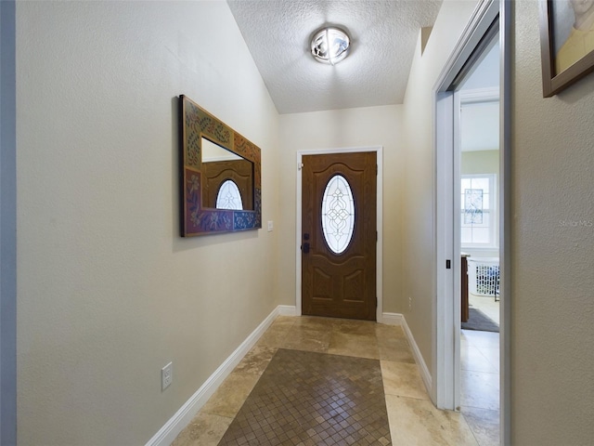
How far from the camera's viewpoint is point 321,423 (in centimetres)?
148

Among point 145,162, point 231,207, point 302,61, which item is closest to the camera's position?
point 145,162

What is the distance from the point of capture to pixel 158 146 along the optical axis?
1289 mm

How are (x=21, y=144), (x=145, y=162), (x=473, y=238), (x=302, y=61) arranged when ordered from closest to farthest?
1. (x=21, y=144)
2. (x=145, y=162)
3. (x=302, y=61)
4. (x=473, y=238)

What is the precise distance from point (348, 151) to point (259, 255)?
5.40 ft

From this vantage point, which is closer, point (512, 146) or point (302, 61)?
point (512, 146)

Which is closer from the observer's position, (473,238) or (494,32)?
(494,32)

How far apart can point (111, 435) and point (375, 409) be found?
1414mm

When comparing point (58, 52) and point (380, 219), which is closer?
point (58, 52)

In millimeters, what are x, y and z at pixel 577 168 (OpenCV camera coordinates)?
(684, -132, 606)

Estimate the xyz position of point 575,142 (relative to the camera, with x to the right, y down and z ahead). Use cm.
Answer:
(68, -20, 61)

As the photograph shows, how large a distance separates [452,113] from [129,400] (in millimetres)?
2371

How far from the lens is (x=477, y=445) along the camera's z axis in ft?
4.32

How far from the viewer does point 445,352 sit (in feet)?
5.15

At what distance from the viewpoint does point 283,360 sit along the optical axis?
215 centimetres

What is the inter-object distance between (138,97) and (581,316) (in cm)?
174

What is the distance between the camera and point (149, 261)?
4.05ft

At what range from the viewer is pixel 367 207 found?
9.86 feet

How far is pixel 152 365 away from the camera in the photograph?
1.25m

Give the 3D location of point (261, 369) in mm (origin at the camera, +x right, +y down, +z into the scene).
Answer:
(-290, 1187, 2020)

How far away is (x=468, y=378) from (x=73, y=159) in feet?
9.03

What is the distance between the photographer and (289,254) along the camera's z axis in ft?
10.6

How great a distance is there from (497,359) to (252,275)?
91.3 inches
